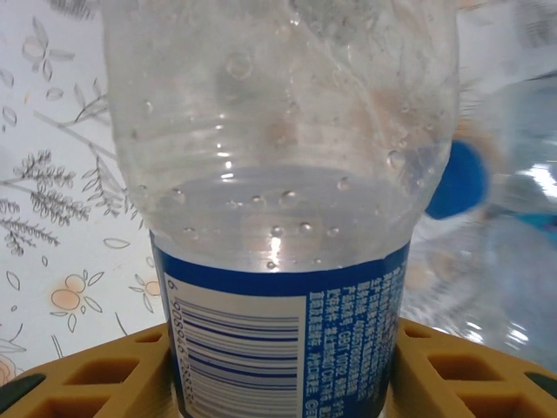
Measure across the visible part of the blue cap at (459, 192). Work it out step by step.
Physical size ≈ 2.8 cm
Opposite edges: (450, 217), (476, 151)
Apparent size = sqrt((476 - 450)^2 + (217 - 151)^2) = 71 px
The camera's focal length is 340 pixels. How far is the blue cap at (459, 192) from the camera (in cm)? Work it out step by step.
Depth = focal length * physical size / apparent size = 340 * 2.8 / 71 = 13.4 cm
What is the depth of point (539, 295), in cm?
20.7
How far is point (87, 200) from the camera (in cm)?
15.6
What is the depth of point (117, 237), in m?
0.162
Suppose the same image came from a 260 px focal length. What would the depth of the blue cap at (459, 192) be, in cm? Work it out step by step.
Depth = focal length * physical size / apparent size = 260 * 2.8 / 71 = 10.3 cm
